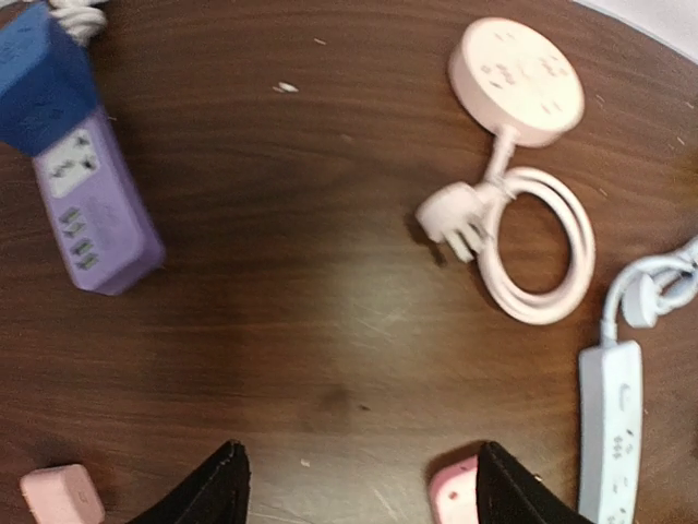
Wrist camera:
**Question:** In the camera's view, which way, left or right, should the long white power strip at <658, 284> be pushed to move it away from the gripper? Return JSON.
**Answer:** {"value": "right"}

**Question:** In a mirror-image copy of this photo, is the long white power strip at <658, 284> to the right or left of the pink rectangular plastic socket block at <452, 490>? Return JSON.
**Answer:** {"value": "left"}

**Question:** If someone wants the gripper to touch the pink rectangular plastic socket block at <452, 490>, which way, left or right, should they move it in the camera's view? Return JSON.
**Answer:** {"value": "right"}

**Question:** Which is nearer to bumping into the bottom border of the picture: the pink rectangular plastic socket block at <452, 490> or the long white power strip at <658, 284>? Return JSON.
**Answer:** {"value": "the pink rectangular plastic socket block"}

